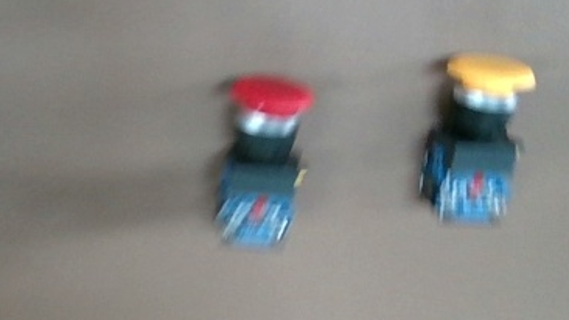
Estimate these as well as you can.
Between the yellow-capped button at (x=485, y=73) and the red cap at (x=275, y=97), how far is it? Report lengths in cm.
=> 9.7 cm
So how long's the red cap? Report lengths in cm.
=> 3.8 cm
